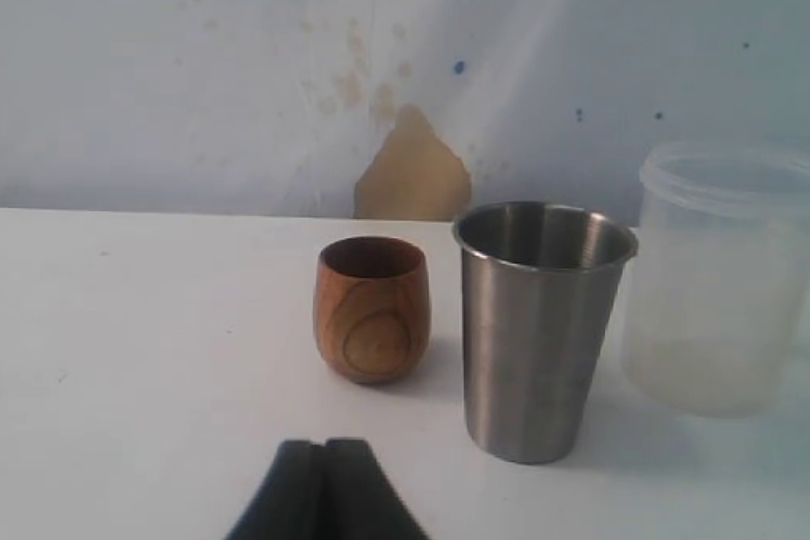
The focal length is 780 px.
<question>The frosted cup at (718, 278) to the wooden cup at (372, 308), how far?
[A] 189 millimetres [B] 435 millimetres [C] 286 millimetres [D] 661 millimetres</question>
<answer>[A]</answer>
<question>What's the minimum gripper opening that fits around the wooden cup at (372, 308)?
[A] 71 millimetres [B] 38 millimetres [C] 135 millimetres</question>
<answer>[A]</answer>
